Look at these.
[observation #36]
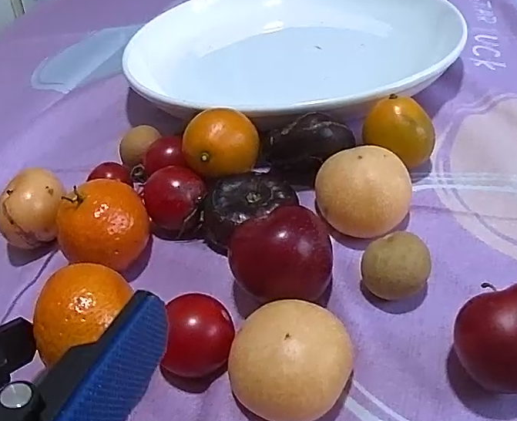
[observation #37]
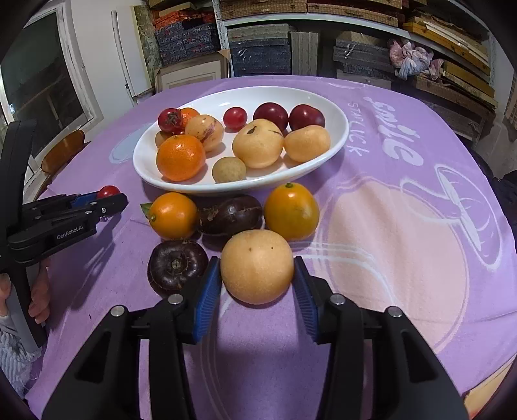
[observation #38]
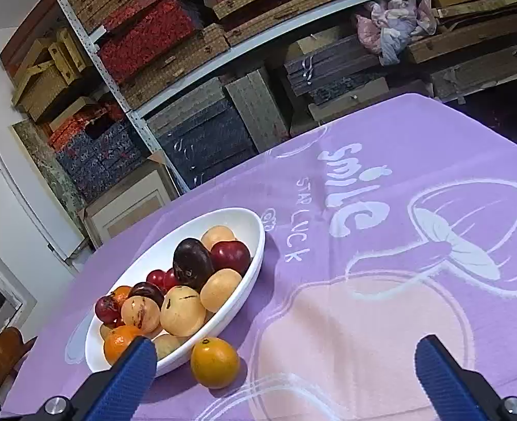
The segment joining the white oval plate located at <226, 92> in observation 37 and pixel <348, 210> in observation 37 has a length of 28 cm.
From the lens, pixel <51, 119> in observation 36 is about 35 cm away.
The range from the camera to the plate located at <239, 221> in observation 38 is 38 cm.
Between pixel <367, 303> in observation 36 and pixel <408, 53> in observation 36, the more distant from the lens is pixel <408, 53> in observation 36.
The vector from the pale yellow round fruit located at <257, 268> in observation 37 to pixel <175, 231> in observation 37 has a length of 7 cm.
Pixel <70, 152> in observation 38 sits 157 cm from the camera.
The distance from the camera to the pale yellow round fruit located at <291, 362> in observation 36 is 14 cm.
